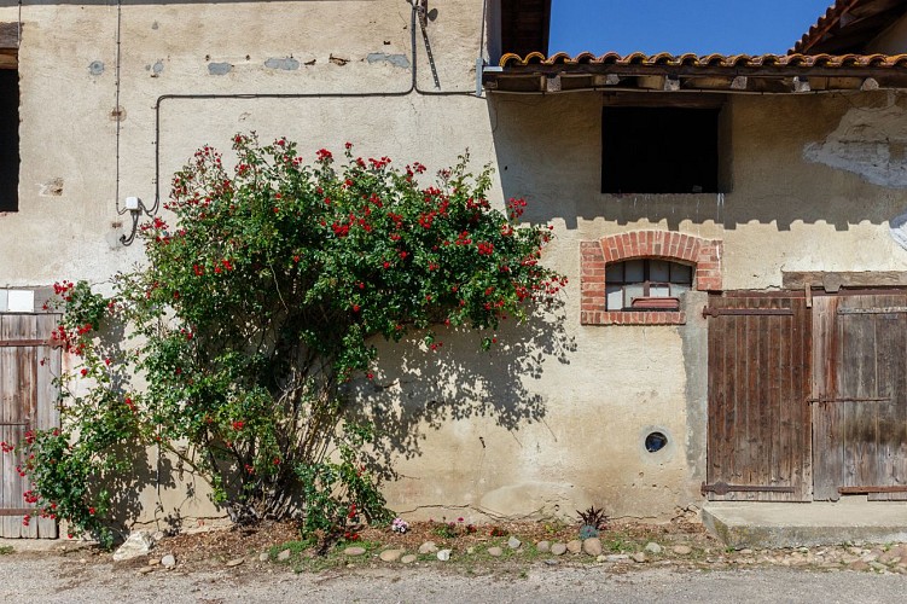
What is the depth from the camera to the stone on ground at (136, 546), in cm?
602.3
